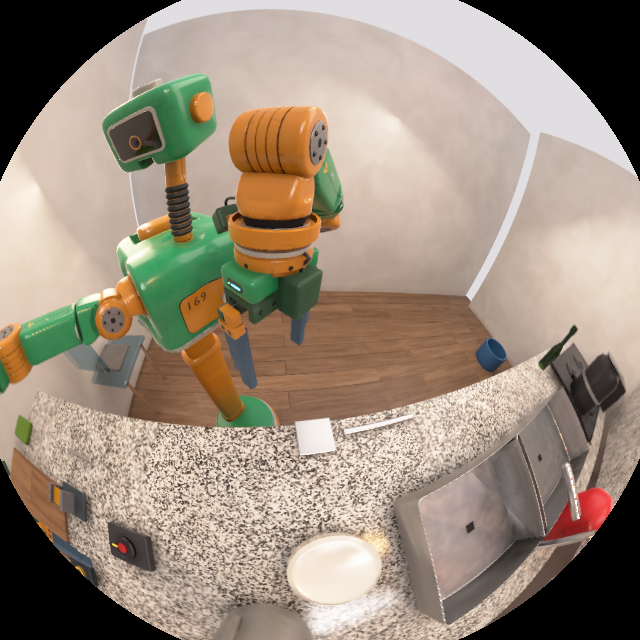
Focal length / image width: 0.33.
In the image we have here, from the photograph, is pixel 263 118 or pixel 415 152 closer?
pixel 263 118

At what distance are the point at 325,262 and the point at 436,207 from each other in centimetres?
141.5

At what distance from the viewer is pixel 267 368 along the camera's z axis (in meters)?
1.595

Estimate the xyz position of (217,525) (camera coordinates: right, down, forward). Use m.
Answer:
(-0.222, 0.446, 0.258)

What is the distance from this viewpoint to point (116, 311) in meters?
0.214

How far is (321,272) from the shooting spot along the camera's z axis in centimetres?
16.1

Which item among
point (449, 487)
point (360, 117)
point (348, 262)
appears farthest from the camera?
point (348, 262)

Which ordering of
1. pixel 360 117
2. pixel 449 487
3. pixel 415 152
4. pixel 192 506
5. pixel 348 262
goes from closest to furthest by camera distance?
pixel 192 506 < pixel 449 487 < pixel 360 117 < pixel 415 152 < pixel 348 262

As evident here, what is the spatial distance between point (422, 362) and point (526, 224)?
2314mm

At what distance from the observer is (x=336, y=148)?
52.96 inches

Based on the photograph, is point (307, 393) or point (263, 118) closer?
point (263, 118)

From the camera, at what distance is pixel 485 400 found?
574 millimetres

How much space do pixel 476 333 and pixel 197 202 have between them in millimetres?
3543

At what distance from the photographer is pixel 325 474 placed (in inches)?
15.58

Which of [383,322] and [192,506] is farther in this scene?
[383,322]

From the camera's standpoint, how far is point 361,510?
333 mm

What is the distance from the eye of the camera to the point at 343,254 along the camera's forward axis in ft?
6.979

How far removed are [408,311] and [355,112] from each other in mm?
2199

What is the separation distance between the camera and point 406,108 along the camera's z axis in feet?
3.485

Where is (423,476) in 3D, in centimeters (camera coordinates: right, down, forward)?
(27.0, 40.8, 39.4)

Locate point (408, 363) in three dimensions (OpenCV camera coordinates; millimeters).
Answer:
(826, 406, 1816)

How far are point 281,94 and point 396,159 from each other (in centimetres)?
116.0

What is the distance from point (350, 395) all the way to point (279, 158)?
5.241 ft
